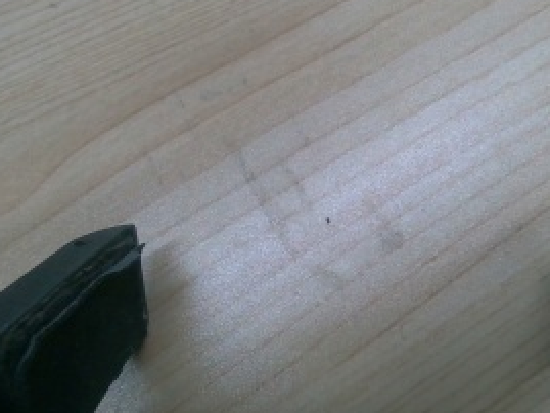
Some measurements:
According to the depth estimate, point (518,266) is 96 millimeters from the camera.
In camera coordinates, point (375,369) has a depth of 93 millimeters.
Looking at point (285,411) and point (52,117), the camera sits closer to point (285,411).
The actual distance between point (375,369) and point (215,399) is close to 35 millimeters.
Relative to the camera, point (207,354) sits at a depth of 97 millimeters.
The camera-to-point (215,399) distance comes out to 94 millimeters.
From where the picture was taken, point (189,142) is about 111 millimeters away.
